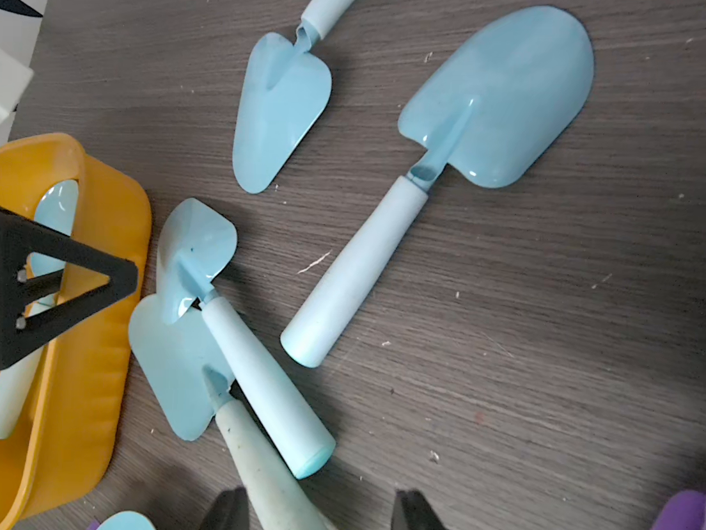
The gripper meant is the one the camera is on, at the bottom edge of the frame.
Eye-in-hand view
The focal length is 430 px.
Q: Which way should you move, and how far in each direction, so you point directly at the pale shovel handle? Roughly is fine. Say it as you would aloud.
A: One inch left, four inches down.
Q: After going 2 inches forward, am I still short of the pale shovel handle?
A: Yes.
